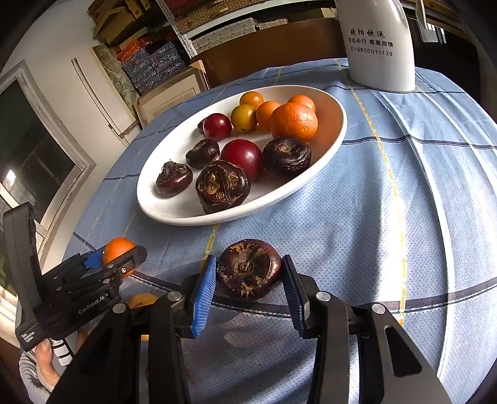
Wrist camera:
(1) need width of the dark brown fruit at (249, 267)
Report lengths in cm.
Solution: approximately 3.8 centimeters
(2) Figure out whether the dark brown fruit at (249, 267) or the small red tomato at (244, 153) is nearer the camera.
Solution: the dark brown fruit
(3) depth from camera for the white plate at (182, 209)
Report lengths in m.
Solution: approximately 0.182 meters
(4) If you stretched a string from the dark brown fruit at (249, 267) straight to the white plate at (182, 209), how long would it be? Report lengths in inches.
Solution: approximately 4.0 inches
